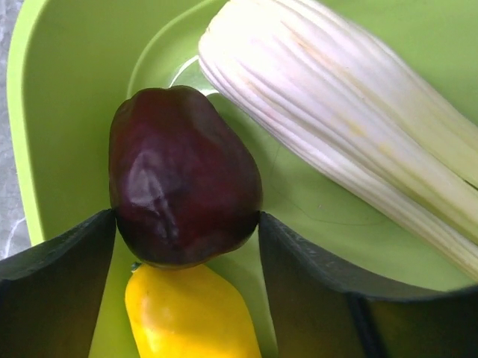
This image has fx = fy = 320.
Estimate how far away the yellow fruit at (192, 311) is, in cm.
17.3
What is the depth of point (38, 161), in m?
0.14
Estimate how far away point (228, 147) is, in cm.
13.9
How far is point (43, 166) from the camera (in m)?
0.14
